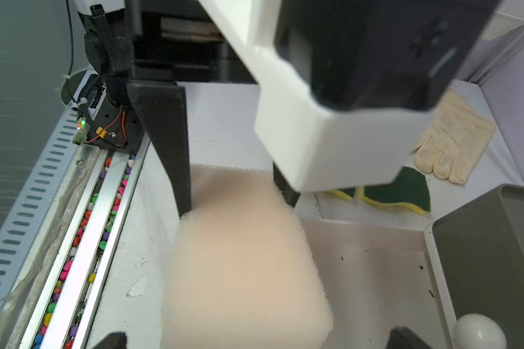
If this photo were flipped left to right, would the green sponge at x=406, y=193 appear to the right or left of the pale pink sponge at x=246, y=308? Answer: left
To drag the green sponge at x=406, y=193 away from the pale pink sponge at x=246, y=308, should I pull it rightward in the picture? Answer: yes
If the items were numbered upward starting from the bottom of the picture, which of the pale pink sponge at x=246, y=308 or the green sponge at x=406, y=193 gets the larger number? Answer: the green sponge
